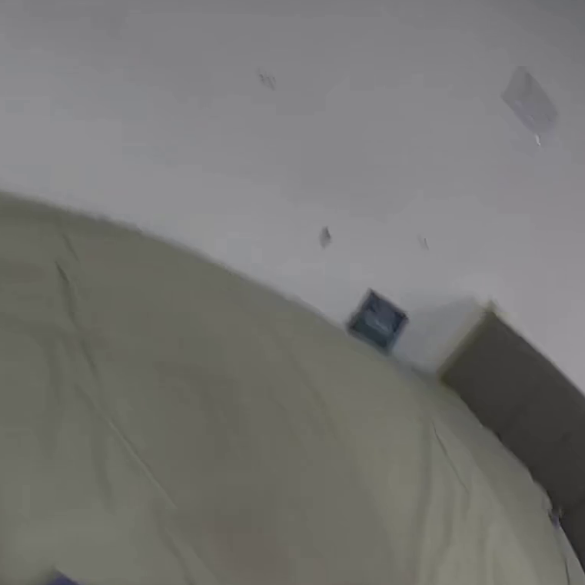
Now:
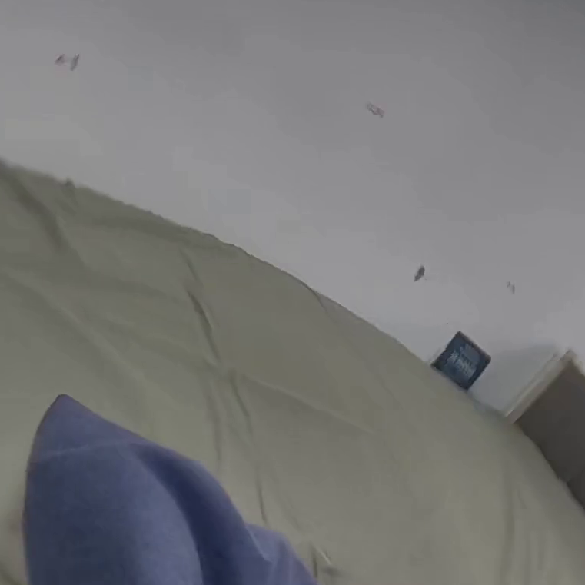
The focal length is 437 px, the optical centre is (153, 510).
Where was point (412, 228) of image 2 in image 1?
[312, 191]
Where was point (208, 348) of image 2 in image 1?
[62, 314]
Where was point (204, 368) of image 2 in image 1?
[51, 333]
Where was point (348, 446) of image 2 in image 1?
[219, 397]
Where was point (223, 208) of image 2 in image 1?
[114, 190]
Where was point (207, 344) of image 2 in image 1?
[61, 311]
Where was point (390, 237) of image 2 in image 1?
[289, 203]
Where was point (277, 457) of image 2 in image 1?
[122, 411]
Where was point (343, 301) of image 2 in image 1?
[246, 272]
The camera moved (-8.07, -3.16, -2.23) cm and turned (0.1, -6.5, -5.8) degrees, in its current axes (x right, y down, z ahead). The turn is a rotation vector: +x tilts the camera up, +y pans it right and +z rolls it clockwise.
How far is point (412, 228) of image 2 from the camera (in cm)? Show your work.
Match in image 1: (312, 191)
Lens distortion: too large to triangulate
Depth ~ 79.1 cm
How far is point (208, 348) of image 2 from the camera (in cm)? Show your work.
Match in image 1: (62, 314)
Lens distortion: too large to triangulate
Depth ~ 42.9 cm
